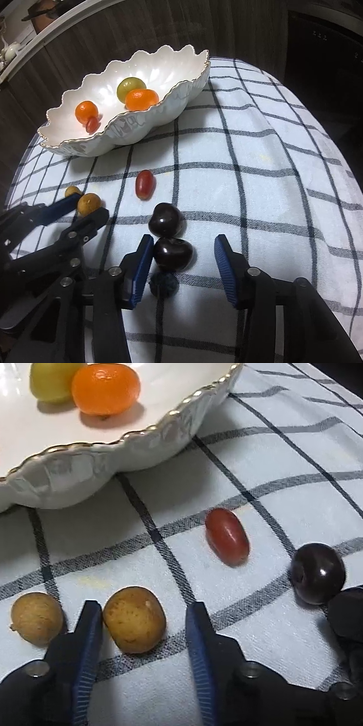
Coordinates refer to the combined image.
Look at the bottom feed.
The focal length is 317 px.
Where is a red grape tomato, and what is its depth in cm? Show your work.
Location: (226, 537)
Edge pixels: (211, 509), (242, 564)
Apparent size = √((242 - 211)² + (564 - 509)²) = 63 px
Real size ≈ 3.1 cm
Depth = focal length × real size / apparent size = 317 × 3.1 / 63 = 15.6 cm
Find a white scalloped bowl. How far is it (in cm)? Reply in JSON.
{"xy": [147, 454], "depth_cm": 13.6}
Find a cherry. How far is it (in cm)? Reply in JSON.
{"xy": [316, 572], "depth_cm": 12.0}
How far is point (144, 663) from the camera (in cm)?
12.2
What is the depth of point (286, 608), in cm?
13.1
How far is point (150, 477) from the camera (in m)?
0.186
